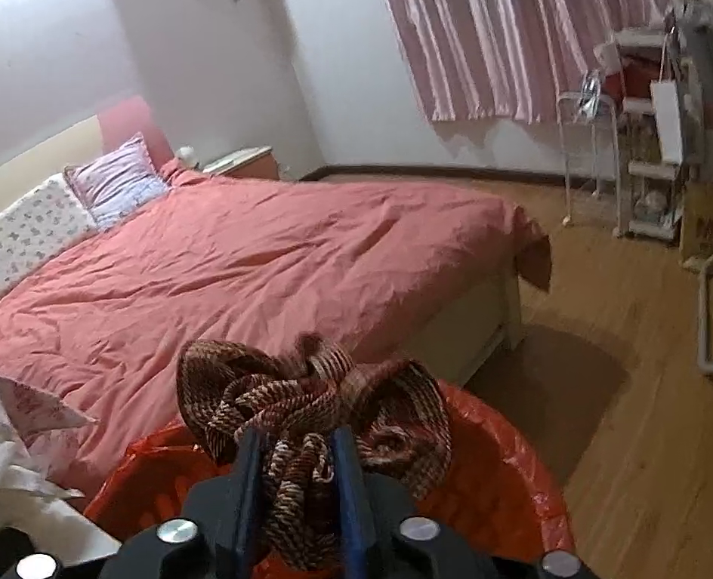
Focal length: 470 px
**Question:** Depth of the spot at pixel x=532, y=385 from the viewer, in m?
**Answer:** Around 1.20 meters

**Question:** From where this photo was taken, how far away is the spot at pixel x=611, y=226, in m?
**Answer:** Around 1.81 meters

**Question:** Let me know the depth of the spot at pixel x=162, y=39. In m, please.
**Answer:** Around 2.32 meters

